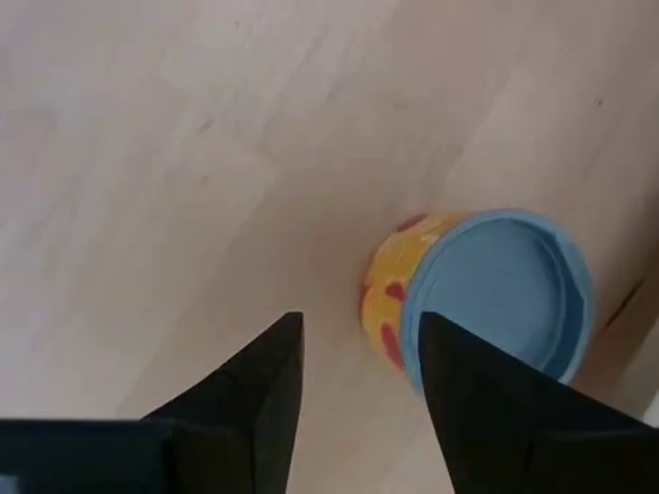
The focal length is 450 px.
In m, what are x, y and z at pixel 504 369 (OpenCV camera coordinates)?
(0.029, 0.021, 0.074)

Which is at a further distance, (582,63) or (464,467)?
(582,63)

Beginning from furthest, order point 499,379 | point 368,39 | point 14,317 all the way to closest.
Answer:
point 368,39 → point 14,317 → point 499,379

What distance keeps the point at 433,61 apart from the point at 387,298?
8.1 cm

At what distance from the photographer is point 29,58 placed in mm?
115

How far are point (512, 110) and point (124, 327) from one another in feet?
0.487

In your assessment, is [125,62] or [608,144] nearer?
[125,62]

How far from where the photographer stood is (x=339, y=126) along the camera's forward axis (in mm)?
142

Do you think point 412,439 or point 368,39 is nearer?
point 368,39

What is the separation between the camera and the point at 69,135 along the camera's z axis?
12.0 centimetres

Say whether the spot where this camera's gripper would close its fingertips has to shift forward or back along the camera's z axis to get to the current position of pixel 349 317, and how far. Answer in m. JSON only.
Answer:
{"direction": "forward", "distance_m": 0.040}

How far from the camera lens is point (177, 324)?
0.134 meters

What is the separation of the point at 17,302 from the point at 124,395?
40 millimetres

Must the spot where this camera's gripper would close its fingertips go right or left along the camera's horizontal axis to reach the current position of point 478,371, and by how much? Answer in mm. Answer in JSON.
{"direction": "right", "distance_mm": 18}

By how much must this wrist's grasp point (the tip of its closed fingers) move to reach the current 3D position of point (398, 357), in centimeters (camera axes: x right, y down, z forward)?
(1.2, 1.1, 1.7)

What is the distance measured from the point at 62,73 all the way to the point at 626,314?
8.65 inches

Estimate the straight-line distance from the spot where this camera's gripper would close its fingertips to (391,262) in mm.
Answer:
33

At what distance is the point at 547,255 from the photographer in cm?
13.6

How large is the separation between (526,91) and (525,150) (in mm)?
21

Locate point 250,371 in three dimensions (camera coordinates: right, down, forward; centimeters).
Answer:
(-1.3, 2.0, 7.3)

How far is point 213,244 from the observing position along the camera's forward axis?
13.4 cm

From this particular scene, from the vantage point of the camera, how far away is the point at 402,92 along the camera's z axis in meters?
0.147

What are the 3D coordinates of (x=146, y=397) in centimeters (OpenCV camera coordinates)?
(-5.6, 4.6, 13.3)

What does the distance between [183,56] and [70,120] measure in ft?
0.117

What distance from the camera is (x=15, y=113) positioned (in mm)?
116

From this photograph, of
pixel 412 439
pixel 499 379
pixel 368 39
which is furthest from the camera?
pixel 412 439

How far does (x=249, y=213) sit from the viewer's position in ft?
0.448
